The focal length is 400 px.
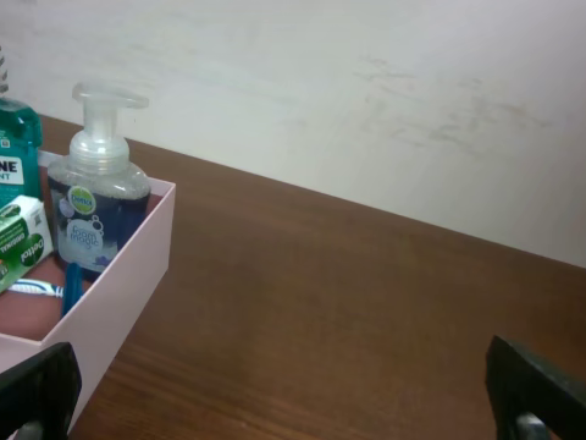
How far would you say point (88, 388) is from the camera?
0.24 metres

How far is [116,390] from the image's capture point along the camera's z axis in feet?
0.85

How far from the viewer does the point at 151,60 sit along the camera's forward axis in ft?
1.93

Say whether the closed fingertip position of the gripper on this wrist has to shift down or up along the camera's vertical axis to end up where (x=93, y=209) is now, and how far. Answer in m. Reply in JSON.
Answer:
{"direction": "up", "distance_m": 0.043}

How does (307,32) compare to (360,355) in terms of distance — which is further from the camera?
(307,32)

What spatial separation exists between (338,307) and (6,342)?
28.8 cm

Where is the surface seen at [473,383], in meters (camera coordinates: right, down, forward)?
(0.156, 0.142, 0.352)

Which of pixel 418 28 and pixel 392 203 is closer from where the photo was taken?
pixel 418 28

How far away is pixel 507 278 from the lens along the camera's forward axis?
0.54 metres

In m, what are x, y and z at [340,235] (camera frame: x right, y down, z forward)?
(0.061, 0.020, 0.531)

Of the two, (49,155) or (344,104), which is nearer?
(49,155)

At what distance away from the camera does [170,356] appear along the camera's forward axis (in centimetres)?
29.5

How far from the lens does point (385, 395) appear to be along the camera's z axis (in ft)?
1.03

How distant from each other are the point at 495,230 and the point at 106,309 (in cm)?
57.9

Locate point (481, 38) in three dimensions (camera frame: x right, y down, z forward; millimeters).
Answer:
(238, -230, 513)

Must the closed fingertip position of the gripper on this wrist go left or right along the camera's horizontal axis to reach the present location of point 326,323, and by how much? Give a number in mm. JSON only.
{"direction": "right", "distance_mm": 37}

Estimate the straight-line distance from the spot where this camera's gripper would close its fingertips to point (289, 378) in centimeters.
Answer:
22.9

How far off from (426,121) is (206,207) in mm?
329

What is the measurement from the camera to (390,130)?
58.2 cm

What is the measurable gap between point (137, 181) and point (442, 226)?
489mm

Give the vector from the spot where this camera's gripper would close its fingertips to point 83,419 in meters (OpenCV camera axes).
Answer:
(-0.124, 0.090, 0.143)

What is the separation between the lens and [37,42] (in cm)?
59.8

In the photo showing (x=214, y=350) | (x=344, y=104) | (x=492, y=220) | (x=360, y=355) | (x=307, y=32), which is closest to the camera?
(x=214, y=350)

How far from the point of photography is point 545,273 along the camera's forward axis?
22.91 inches

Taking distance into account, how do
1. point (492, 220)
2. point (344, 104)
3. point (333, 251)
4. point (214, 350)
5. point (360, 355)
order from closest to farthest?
point (214, 350) → point (360, 355) → point (333, 251) → point (344, 104) → point (492, 220)

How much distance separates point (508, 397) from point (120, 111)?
67.2 cm

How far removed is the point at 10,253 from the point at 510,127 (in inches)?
23.58
